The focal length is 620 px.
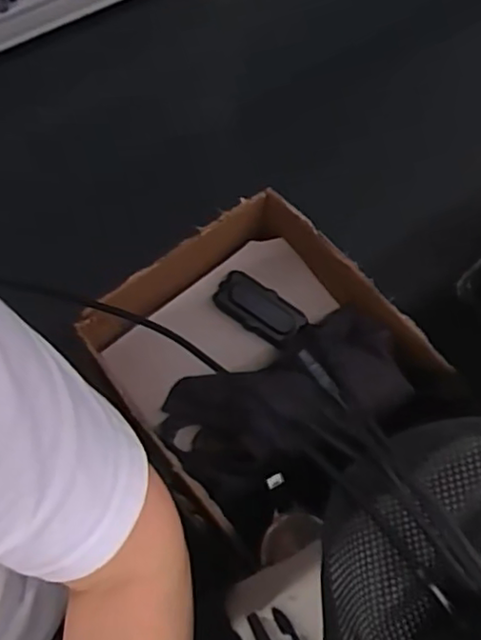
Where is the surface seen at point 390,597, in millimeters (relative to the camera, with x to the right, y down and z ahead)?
(85, 158, 360)

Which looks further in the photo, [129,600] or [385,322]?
[385,322]

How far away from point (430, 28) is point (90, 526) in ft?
5.703

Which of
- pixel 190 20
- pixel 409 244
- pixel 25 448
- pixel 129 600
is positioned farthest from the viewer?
pixel 190 20

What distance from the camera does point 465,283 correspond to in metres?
1.273

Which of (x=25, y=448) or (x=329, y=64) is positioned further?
(x=329, y=64)

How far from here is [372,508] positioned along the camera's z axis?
0.359 metres

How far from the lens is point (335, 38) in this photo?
1.745 metres

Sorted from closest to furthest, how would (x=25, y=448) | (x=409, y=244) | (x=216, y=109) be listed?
1. (x=25, y=448)
2. (x=409, y=244)
3. (x=216, y=109)

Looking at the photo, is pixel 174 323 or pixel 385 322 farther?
pixel 174 323

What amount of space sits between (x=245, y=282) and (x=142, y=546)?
444mm

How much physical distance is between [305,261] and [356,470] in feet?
1.254

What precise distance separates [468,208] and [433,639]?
3.602ft

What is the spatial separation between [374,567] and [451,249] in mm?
1047

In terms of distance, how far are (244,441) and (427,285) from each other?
814 millimetres

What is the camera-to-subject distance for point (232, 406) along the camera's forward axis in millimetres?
667

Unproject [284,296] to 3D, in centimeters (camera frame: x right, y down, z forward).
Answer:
(5.1, -2.7, 72.3)

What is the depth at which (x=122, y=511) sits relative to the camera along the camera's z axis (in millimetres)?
291

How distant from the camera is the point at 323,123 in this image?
1.851 metres

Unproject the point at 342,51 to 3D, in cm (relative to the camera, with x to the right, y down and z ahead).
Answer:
(29.3, -77.1, 175.5)

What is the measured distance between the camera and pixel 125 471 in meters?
0.294

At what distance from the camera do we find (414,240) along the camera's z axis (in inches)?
53.14

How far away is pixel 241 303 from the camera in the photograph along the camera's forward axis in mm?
722
